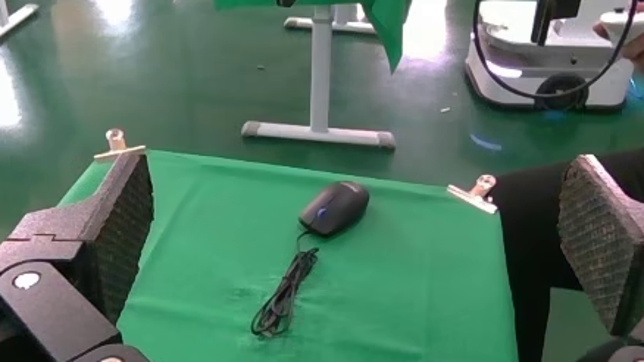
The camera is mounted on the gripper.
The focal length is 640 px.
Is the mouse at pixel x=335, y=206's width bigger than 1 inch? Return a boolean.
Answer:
True
